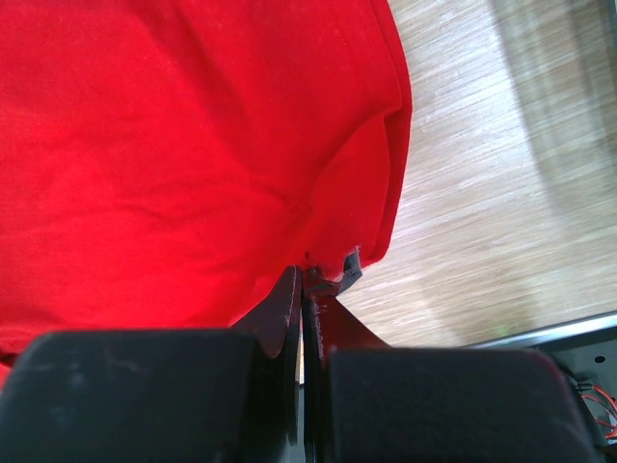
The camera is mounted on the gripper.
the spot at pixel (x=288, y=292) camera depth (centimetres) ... 11
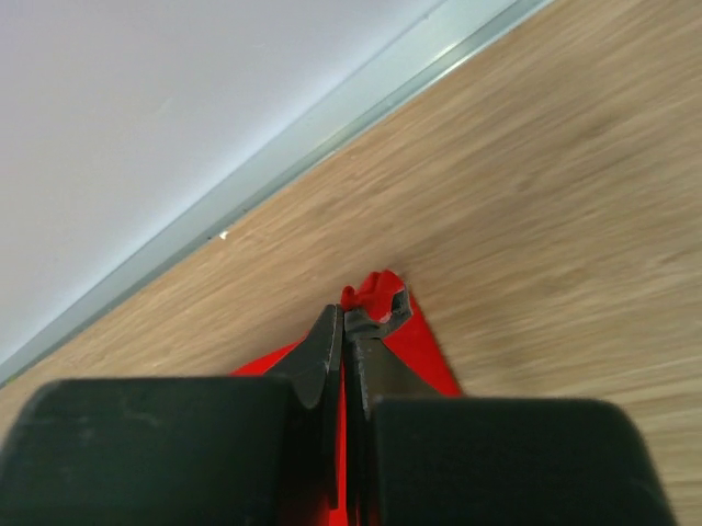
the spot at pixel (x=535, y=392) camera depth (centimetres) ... 17
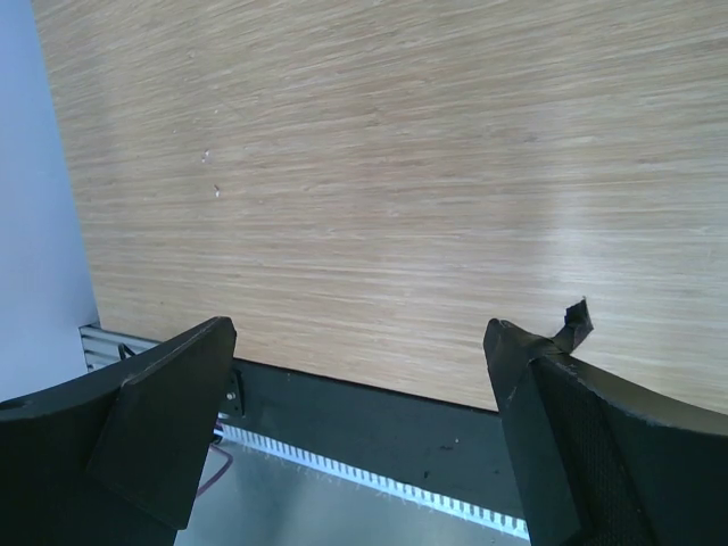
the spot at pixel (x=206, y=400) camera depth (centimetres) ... 12
